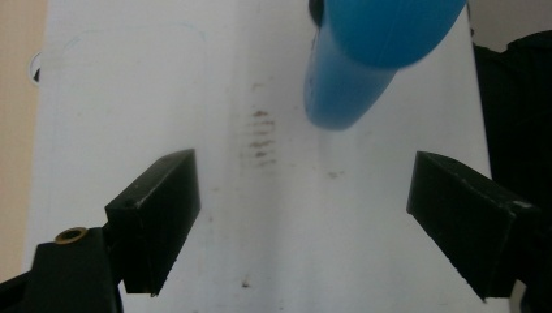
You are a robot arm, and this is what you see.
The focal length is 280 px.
What distance separates the spot at pixel <333, 137> from the camera?
A) 54cm B) 31cm
B)
What distance separates the spot at pixel <215, 279> from the camera?
A) 29cm B) 43cm
A)
What distance separates the spot at pixel <115, 13> from the camera?
A) 65cm B) 234cm C) 34cm D) 123cm
C)
What distance separates the spot at pixel <159, 28> from the camera?
A) 58cm B) 100cm C) 34cm
C)
What distance separates the spot at pixel <44, 170> from the camera?
A) 50cm B) 32cm
B)
What distance separates the spot at pixel <80, 208> from the camera?
A) 31cm B) 16cm C) 8cm
A)
Find the depth of the spot at pixel <120, 118>.
A) 22cm B) 32cm
B)
